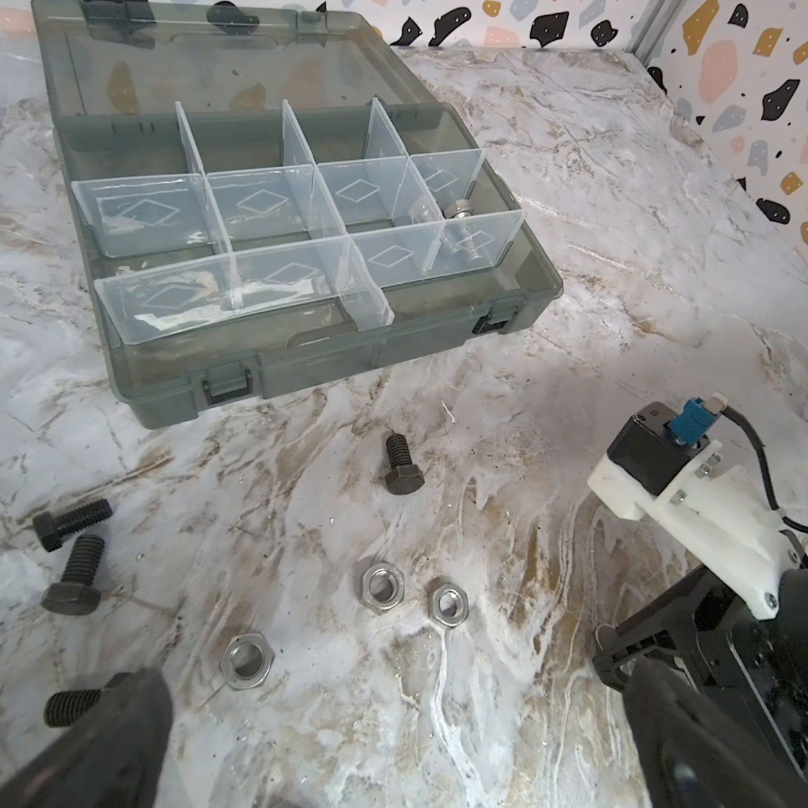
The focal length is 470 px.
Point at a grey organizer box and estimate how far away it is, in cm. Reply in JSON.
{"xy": [296, 289], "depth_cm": 31.8}
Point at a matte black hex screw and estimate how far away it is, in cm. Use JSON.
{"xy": [403, 479], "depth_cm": 27.9}
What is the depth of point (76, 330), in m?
0.290
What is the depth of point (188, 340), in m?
0.303
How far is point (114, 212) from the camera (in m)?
0.286
